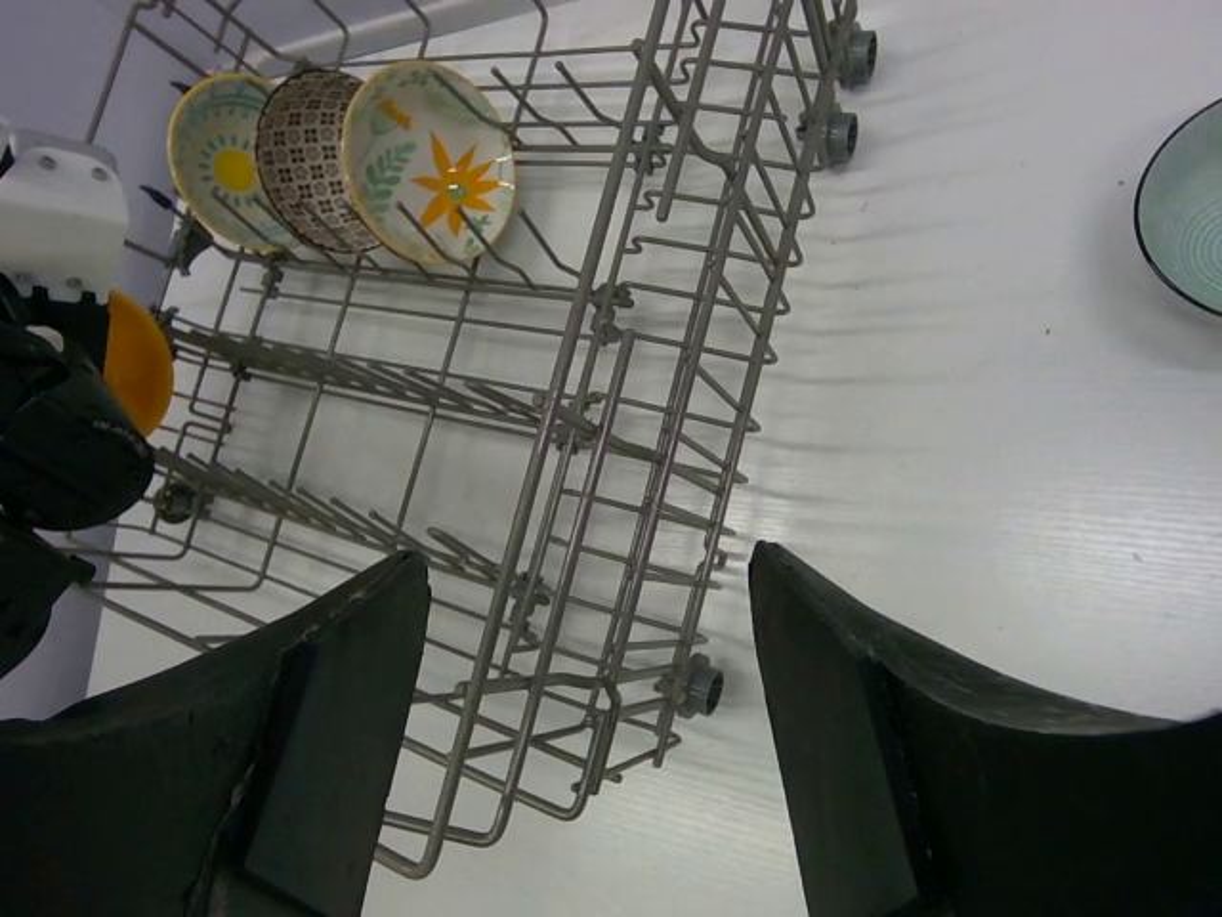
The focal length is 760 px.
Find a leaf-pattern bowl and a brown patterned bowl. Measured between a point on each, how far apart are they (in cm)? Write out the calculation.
Leaf-pattern bowl: pixel (426, 153), depth ~ 50.3 cm
Brown patterned bowl: pixel (298, 134), depth ~ 46.5 cm
Offset in the image plane ~ 7.0 cm
Depth offset = 50.3 - 46.5 = 3.8 cm
Distance = sqrt(offset in the image plane**2 + depth offset**2) = sqrt(7.0**2 + 3.8**2) = 8.0 cm
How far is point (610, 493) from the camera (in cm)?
45.8
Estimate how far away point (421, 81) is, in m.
0.464
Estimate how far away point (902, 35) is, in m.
0.452
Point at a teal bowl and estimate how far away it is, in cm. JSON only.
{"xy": [1177, 209], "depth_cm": 34.9}
